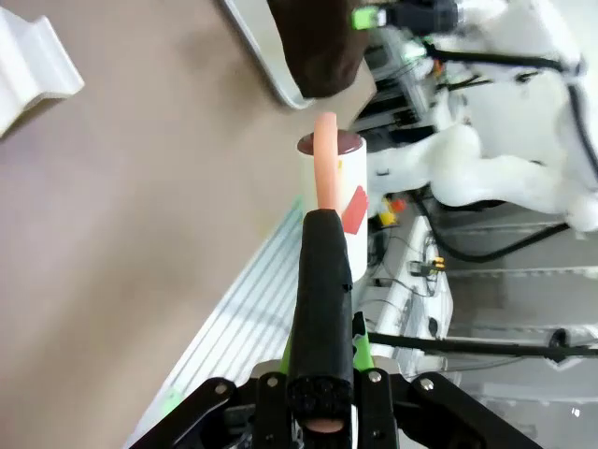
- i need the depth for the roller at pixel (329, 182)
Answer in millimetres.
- 176 mm.
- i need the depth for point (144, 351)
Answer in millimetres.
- 365 mm.
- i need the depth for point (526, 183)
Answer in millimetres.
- 616 mm.
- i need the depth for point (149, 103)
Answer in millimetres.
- 384 mm.
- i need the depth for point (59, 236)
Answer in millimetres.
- 295 mm.
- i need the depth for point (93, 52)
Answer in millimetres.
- 318 mm.
